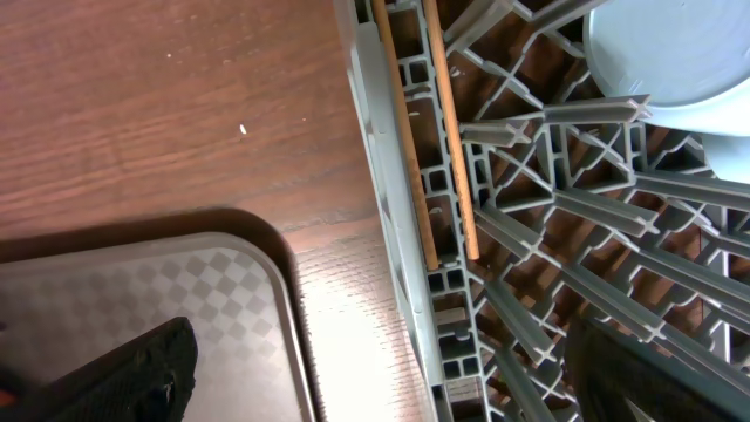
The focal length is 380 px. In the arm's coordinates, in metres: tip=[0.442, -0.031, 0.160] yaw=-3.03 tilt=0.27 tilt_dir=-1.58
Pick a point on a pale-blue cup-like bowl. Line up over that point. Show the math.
Pale-blue cup-like bowl: pixel (673, 59)
Where the gripper would land: (365, 219)
Offset right in the picture: about 0.129 m
Offset up in the picture: about 0.087 m
Picture right, in the arm's axes = (cos(yaw), sin(yaw)) = (cos(-3.03), sin(-3.03)) = (-0.994, -0.111)
Picture up, in the arm's axes = (-sin(yaw), cos(yaw)) = (0.111, -0.994)
Move = offset right * picture right + offset up * picture up = 0.129 * (-0.994, -0.111) + 0.087 * (0.111, -0.994) = (-0.119, -0.101) m
Target = tip + move = (0.442, -0.031) + (-0.119, -0.101) = (0.323, -0.132) m
Distance to move = sqrt((-0.119)^2 + (-0.101)^2) = 0.156 m
Lined up to begin with (within 0.02 m)? 0.156 >= 0.02, so no
